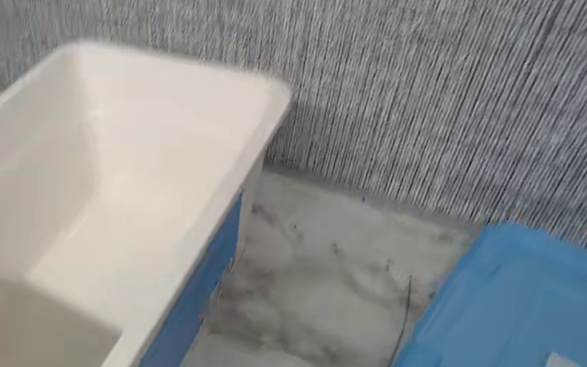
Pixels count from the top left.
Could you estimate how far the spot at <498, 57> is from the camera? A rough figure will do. 54 centimeters.
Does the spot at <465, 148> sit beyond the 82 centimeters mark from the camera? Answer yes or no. No.
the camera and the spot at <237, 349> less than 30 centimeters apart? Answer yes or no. No.
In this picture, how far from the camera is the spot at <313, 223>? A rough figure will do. 57 centimeters.
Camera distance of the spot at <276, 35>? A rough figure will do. 59 centimeters.
